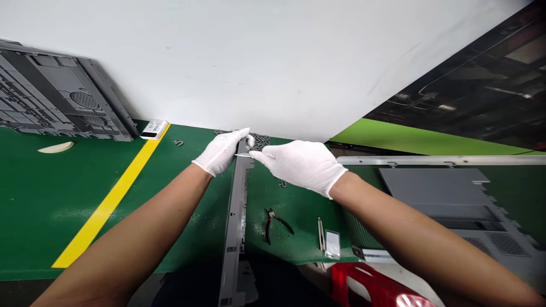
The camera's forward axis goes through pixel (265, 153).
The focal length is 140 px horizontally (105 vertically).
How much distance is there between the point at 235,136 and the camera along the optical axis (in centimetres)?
26.6

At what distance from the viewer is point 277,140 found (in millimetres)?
857

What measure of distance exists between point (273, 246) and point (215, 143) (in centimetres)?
53.2

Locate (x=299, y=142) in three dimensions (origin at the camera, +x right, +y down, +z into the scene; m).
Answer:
(0.052, -0.023, 0.207)

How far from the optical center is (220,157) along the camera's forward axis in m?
0.251

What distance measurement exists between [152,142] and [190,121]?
21.4cm

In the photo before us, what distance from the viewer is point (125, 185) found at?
0.514 m

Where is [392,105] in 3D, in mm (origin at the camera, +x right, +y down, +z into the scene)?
(1001, -514, 1065)

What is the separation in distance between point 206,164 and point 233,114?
0.523m

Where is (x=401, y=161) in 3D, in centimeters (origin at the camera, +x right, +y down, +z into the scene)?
(60.2, 4.3, 60.0)

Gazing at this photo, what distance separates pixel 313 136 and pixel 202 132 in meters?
0.625

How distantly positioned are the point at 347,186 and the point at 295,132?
25.46 inches

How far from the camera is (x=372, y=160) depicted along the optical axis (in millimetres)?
634

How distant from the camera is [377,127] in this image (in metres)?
0.917

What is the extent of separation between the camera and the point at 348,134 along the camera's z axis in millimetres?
1066

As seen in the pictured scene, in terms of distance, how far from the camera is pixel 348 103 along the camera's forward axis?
555 millimetres

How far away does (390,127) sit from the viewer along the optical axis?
89.8cm
